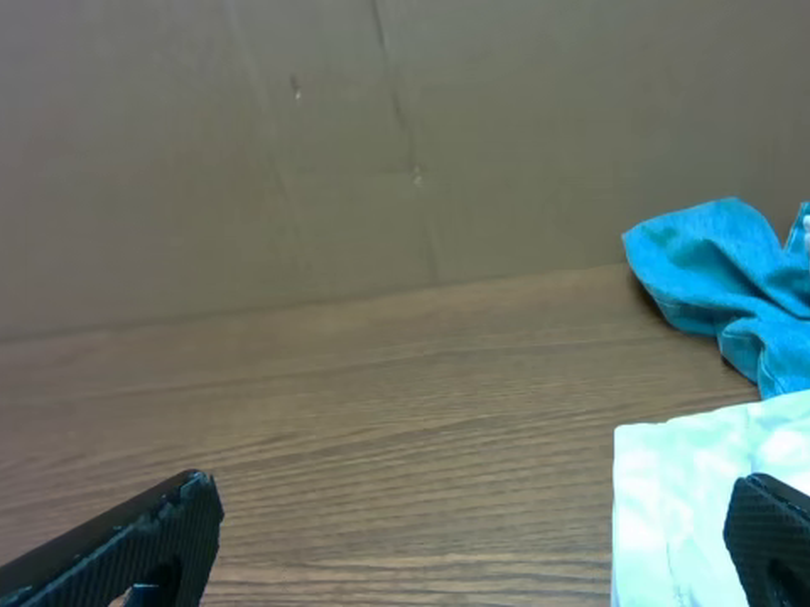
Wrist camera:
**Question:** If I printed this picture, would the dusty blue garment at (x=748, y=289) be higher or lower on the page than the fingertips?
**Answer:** higher

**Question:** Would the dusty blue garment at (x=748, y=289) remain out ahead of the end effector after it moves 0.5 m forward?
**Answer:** no

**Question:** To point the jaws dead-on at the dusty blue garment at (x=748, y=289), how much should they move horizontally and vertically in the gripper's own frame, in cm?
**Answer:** right by 21.4 cm / down by 9.8 cm

